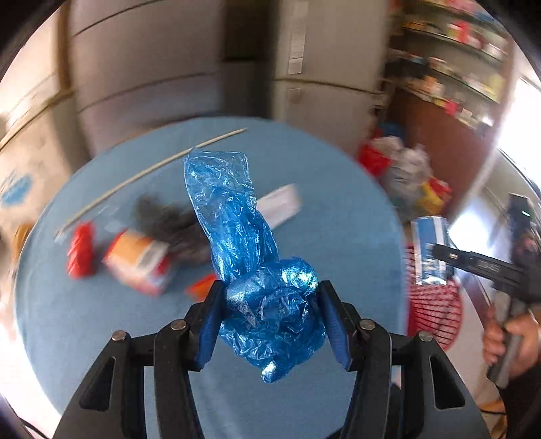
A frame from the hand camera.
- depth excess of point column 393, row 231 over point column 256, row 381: 6.1 inches
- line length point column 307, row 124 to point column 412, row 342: 37.3 inches
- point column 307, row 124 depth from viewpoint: 33.0 inches
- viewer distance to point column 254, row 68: 39.9 inches
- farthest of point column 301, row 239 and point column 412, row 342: point column 301, row 239
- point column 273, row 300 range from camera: 4.0 inches
